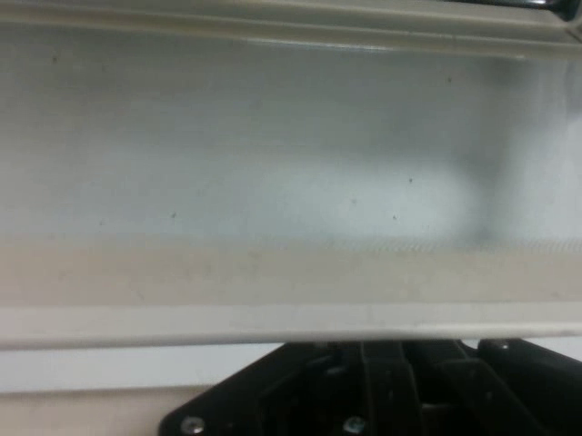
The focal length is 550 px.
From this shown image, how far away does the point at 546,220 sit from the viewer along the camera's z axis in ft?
1.184

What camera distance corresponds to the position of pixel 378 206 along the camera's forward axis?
1.134 feet

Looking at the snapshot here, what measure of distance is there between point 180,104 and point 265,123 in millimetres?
55

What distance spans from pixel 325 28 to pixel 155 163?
0.138 meters

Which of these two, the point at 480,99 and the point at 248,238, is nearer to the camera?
the point at 248,238

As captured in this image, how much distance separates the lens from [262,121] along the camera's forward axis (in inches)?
13.79

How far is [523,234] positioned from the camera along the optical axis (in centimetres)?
35.6

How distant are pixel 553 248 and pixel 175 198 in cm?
24.1

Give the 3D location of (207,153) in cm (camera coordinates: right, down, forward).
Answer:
(-5.2, -3.9, 33.8)

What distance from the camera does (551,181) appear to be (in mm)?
371

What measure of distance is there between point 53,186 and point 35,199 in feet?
0.039

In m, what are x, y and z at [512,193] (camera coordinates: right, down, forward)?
(0.145, -0.015, 0.363)

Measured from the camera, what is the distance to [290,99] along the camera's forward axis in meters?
0.358

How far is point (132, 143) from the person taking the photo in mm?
333

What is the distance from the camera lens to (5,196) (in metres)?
0.311

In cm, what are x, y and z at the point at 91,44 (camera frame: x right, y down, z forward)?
(-12.5, -10.9, 34.7)

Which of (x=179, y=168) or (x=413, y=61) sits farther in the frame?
(x=413, y=61)

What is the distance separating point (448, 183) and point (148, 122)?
0.194 meters

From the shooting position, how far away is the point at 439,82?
1.246 feet

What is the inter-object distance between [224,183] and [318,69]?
104 millimetres
